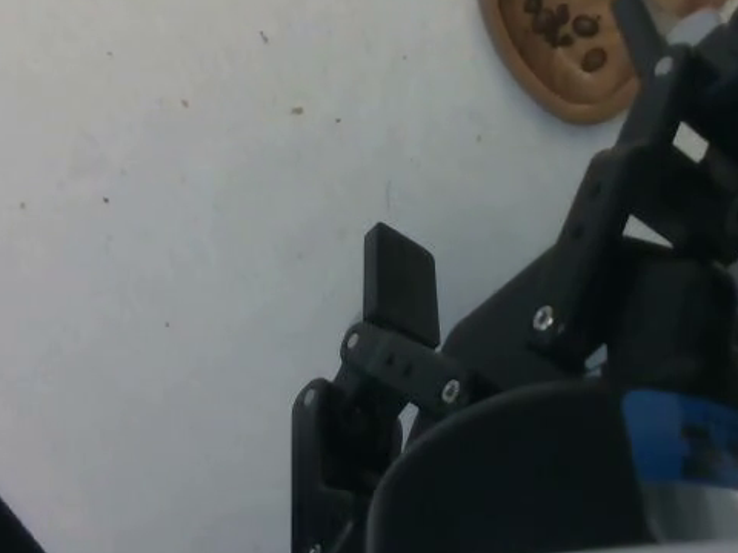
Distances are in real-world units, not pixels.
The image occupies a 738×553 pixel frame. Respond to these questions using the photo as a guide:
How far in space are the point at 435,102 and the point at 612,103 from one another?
0.071 m

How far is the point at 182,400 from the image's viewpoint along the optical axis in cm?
48.4

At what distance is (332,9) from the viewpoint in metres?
0.375

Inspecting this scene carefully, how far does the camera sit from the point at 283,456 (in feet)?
1.586

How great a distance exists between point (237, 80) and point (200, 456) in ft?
0.678

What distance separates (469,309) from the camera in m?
0.418

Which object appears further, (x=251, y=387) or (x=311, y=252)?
(x=251, y=387)

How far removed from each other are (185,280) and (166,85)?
0.312ft

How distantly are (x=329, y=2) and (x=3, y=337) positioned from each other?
0.255 metres

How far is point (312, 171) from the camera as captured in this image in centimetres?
40.8

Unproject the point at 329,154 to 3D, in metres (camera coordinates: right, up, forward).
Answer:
(-0.017, 0.053, 0.403)

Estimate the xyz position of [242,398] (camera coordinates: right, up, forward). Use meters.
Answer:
(-0.064, -0.062, 0.474)

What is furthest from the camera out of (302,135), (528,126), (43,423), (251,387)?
(43,423)

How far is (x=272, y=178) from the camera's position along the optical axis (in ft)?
1.363

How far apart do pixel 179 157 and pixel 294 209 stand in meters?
0.057

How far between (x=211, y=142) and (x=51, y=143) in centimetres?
8.0

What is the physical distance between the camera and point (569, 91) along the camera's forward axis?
358mm

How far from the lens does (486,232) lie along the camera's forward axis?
40.0 centimetres

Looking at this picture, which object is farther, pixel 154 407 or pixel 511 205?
pixel 154 407

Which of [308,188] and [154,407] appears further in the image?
[154,407]

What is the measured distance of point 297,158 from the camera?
16.05 inches

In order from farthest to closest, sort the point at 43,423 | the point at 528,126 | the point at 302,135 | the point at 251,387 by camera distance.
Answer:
the point at 43,423
the point at 251,387
the point at 302,135
the point at 528,126

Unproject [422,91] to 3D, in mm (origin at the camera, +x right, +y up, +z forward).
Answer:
(22, 76, 380)
